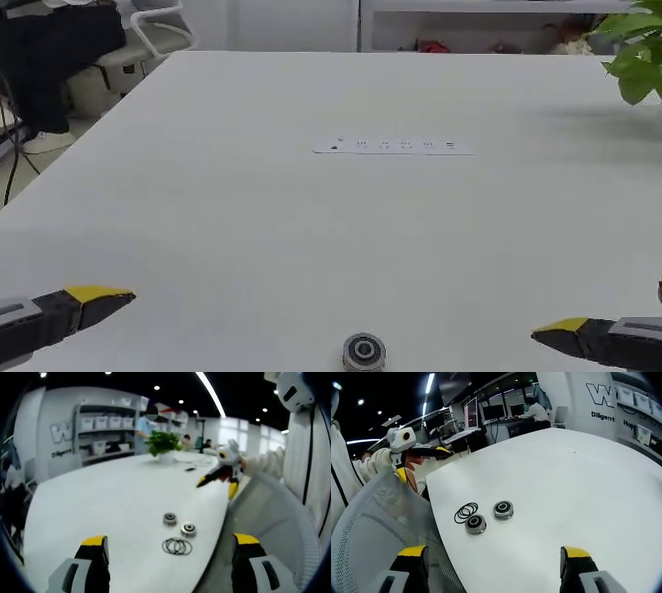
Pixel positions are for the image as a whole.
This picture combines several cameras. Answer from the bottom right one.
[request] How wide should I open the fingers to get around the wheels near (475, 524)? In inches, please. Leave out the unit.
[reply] 1.6
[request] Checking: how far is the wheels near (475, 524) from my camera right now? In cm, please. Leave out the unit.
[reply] 22.5
